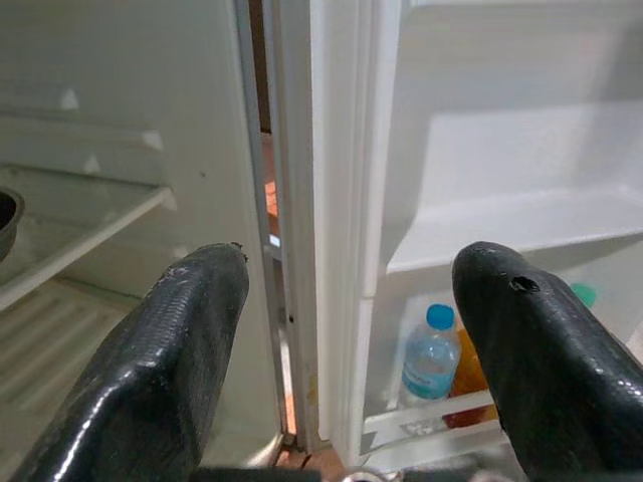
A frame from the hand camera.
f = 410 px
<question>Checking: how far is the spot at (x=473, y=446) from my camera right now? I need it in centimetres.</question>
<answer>53.1 centimetres, roughly.</answer>
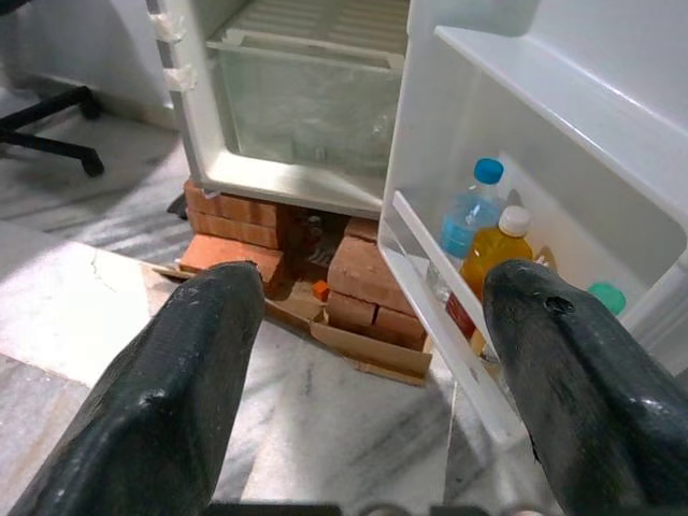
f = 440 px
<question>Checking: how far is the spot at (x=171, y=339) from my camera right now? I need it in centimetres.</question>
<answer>6.4 centimetres, roughly.</answer>
